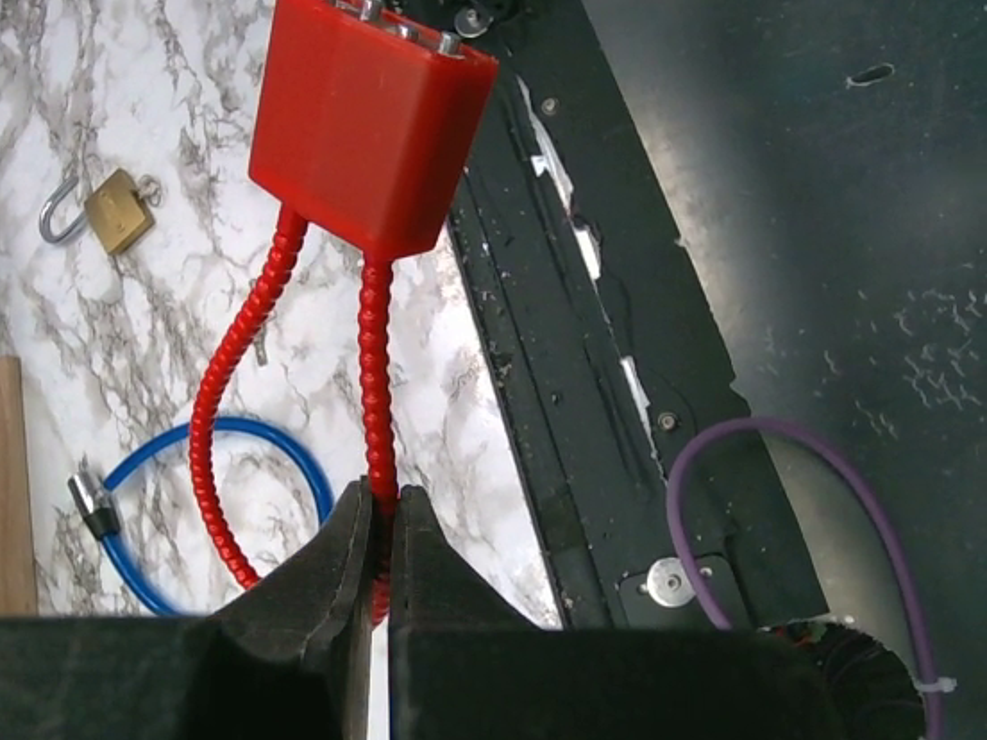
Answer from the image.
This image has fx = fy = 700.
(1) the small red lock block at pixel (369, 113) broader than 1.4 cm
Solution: Yes.
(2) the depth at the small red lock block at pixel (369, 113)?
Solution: The small red lock block at pixel (369, 113) has a depth from the camera of 100 mm.
